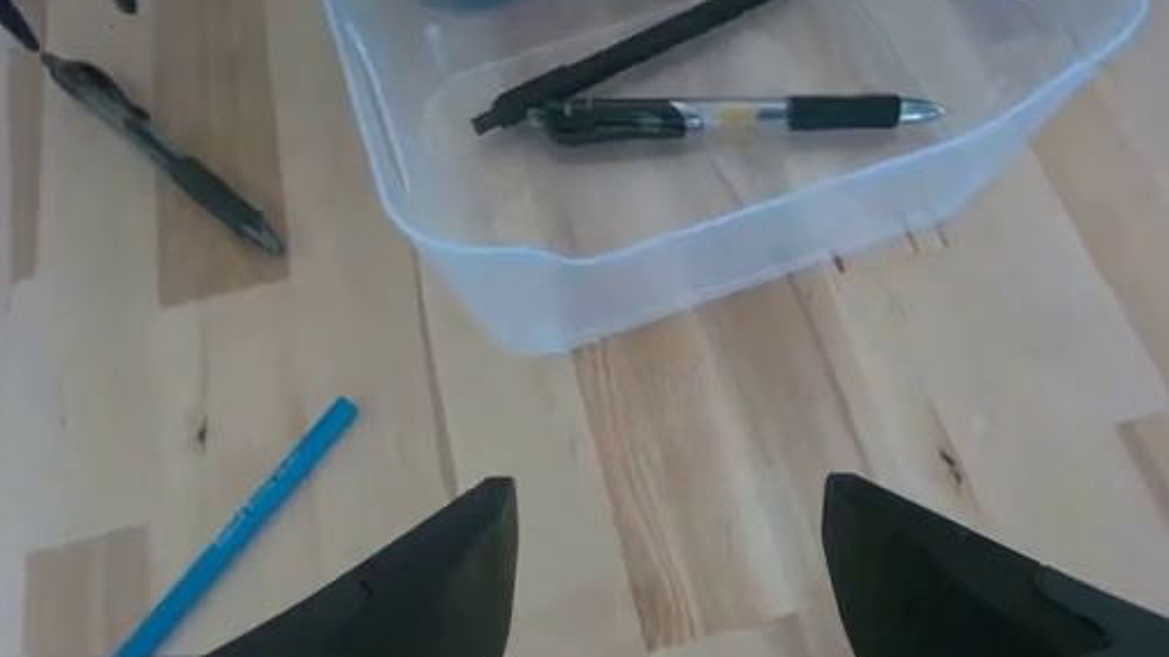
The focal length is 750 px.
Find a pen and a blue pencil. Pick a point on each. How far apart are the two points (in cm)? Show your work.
Pen: at (577, 121), depth ≈ 26.1 cm
Blue pencil: at (232, 540), depth ≈ 22.1 cm
Offset in the image plane ≈ 17.0 cm
Depth offset = 26.1 − 22.1 = 4.0 cm
Total distance = √(offset in the image plane² + depth offset²) = √(17.0² + 4.0²) = 17.5 cm
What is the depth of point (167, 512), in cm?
22.8
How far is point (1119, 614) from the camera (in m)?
0.065
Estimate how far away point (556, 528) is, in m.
0.222
